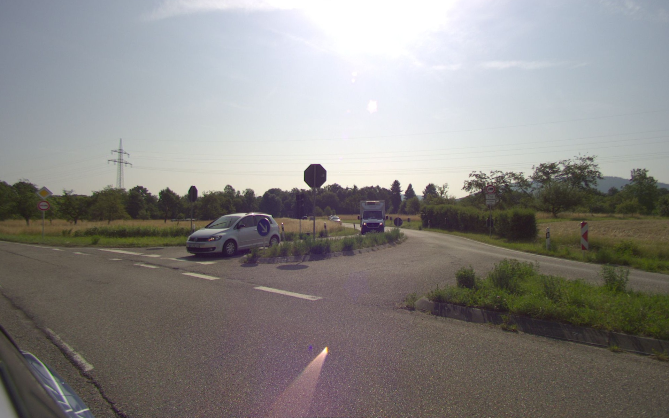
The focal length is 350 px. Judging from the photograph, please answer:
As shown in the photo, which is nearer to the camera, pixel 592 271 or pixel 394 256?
pixel 592 271

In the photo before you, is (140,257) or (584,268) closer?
(584,268)

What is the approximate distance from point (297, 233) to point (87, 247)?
11.8 meters

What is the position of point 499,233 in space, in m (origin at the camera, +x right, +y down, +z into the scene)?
(11.37, 1.66, 23.26)

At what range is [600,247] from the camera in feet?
47.2

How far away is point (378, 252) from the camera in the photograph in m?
14.2

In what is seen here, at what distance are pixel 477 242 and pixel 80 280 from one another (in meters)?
19.9

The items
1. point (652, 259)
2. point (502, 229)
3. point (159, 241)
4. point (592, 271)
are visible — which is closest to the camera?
point (592, 271)

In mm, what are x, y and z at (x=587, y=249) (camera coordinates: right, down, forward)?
(11024, 1736, 14835)

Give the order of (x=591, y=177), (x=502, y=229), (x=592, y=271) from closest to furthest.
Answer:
(x=592, y=271)
(x=502, y=229)
(x=591, y=177)

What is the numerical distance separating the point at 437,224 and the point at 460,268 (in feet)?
97.9

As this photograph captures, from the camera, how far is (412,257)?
12.4 m

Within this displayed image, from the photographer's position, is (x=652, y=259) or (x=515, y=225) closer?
(x=652, y=259)

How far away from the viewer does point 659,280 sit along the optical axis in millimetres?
8065

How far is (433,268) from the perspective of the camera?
948 centimetres

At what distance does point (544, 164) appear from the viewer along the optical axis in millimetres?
67015

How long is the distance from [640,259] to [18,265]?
19664 millimetres

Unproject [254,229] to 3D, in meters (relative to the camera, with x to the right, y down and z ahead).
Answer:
(-2.95, 0.82, 13.81)

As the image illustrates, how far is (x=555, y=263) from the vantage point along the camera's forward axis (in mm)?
11162

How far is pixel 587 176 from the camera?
6185 cm

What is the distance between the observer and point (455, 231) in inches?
1272

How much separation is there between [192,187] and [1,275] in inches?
428

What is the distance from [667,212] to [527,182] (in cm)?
2233
